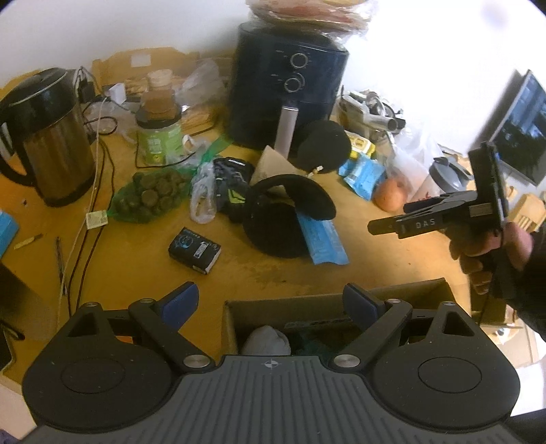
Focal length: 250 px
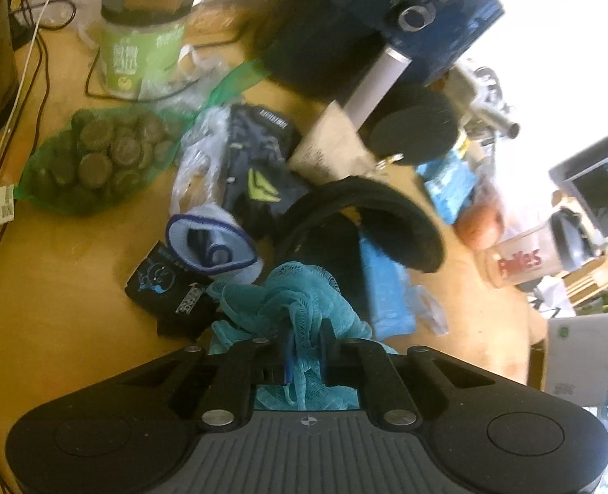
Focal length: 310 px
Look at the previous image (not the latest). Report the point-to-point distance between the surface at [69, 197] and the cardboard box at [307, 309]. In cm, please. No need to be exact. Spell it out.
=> forty-nine centimetres
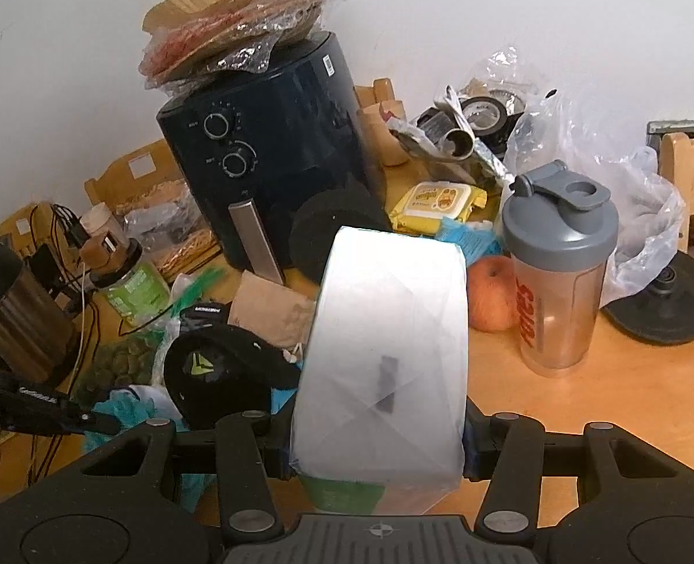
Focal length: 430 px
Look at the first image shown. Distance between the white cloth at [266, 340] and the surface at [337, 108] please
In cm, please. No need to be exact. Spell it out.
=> sixty-three centimetres
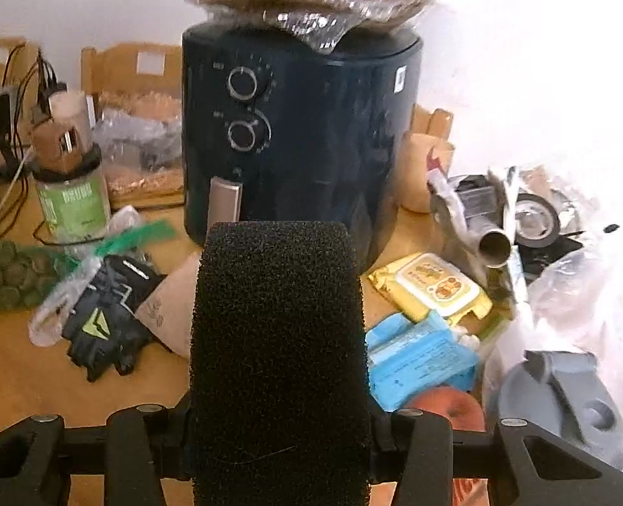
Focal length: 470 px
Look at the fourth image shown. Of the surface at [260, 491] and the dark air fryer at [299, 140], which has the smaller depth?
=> the surface at [260, 491]
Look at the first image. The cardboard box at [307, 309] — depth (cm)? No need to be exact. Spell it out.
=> twenty-three centimetres
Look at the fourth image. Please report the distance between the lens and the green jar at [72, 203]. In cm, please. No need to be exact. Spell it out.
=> fifty-five centimetres
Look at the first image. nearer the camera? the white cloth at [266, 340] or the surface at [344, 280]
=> the white cloth at [266, 340]
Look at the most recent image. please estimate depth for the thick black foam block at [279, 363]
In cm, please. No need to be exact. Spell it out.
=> nine centimetres
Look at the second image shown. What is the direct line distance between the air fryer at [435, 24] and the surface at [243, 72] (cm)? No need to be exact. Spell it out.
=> twenty-three centimetres
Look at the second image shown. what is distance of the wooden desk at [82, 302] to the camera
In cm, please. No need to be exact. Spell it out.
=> twenty centimetres
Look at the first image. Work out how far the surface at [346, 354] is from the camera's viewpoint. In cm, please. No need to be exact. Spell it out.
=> six centimetres
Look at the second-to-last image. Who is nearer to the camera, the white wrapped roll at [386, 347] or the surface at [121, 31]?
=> the white wrapped roll at [386, 347]
